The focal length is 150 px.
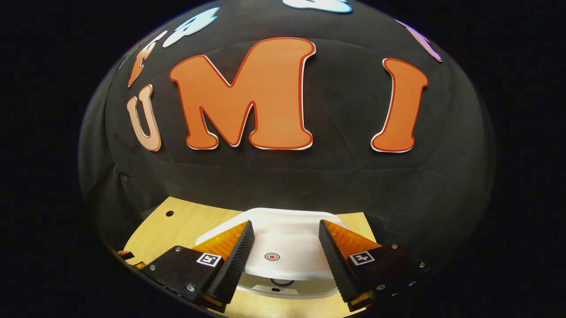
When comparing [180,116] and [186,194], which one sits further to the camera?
[186,194]

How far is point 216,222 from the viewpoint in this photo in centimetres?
51.8

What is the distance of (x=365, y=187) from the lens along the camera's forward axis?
0.412m

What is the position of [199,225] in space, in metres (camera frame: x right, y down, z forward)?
(-0.377, 0.319, 0.493)

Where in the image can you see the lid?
[283,245]

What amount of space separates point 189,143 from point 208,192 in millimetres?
269

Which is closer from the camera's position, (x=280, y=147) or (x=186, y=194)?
(x=280, y=147)

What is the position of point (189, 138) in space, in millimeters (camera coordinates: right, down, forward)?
(-271, -80, 333)

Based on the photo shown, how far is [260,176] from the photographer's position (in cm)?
41.6

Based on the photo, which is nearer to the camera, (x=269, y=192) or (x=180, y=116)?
(x=180, y=116)

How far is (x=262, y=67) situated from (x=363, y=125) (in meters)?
0.260

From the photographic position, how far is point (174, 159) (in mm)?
407

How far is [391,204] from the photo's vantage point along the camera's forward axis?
1.484ft

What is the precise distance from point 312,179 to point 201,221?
0.539 meters

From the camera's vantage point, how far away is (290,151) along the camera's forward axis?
346 mm

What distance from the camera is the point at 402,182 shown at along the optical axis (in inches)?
14.92

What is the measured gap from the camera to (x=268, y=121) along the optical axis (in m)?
0.293

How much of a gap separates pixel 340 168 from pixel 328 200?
0.164m
